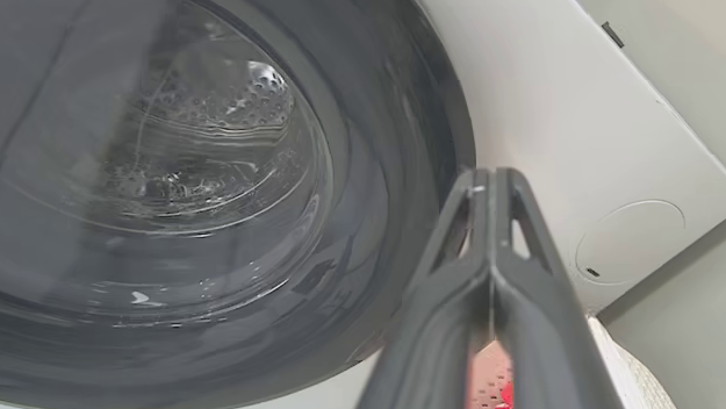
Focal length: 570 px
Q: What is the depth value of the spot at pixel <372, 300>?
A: The spot at pixel <372, 300> sits 19.1 inches from the camera.
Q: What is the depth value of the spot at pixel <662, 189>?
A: The spot at pixel <662, 189> sits 18.5 inches from the camera.
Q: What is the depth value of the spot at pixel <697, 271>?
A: The spot at pixel <697, 271> sits 20.7 inches from the camera.
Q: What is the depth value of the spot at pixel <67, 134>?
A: The spot at pixel <67, 134> sits 18.0 inches from the camera.
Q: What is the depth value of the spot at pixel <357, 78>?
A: The spot at pixel <357, 78> sits 15.1 inches from the camera.
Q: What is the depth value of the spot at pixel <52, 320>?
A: The spot at pixel <52, 320> sits 21.1 inches from the camera.
